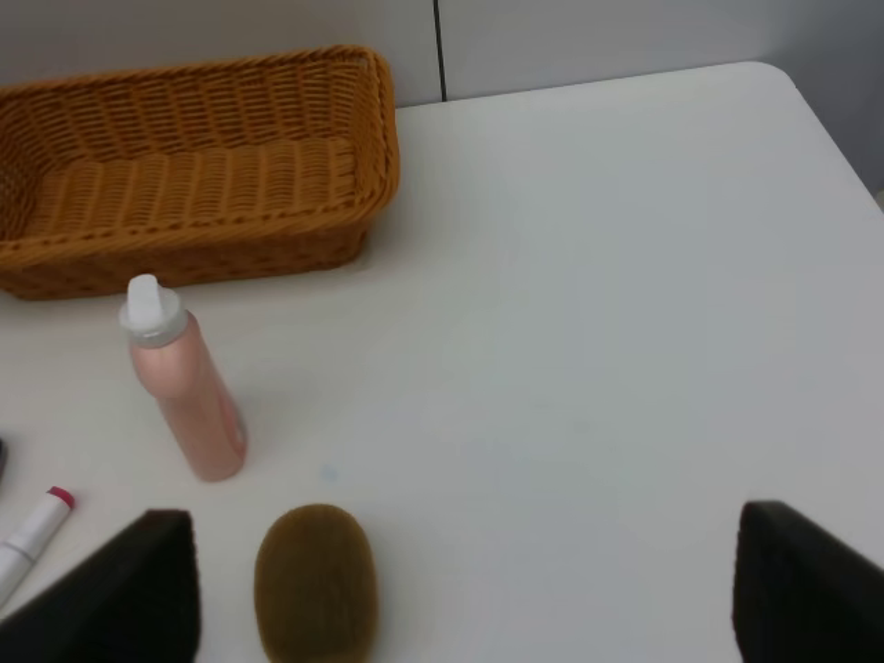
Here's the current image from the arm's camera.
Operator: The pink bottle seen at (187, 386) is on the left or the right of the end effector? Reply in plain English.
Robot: Looks like left.
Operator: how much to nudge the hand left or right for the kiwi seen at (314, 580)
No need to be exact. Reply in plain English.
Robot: That's 6 cm to the left.
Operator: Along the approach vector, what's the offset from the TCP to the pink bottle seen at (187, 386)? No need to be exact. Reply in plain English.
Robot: Approx. 25 cm.
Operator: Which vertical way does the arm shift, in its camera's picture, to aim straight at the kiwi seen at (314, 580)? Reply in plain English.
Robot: Go down.
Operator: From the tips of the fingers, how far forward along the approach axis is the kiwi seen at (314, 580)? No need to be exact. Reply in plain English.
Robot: Around 20 cm to go.
